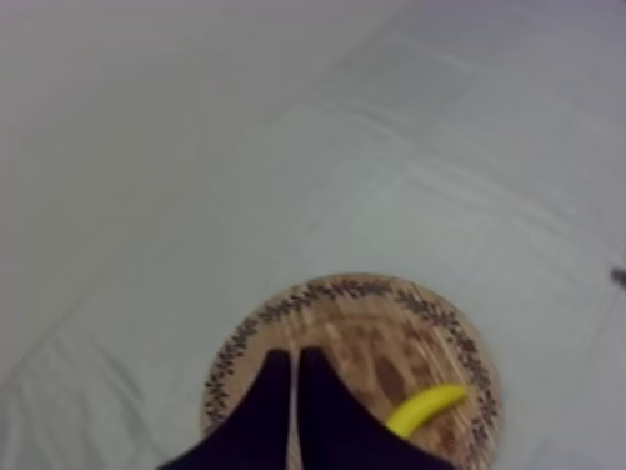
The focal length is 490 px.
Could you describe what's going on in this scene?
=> A dark two-fingered gripper reaches in from the bottom of the view over a round brown board or plate with a patterned rim. A yellow banana-shaped object lies on it. The surface around it is pale and slightly creased, and a small dark object shows at the right edge.
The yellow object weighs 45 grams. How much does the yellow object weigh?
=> 45 grams
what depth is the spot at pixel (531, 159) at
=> About 62.0 cm.
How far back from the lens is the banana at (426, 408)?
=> About 44.4 cm.
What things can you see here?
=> A round brown board or plate with a patterned rim, a yellow banana-shaped object, a dark gripper, a pale creased surface and a small dark object at the right edge.
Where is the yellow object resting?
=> On the round brown board or plate
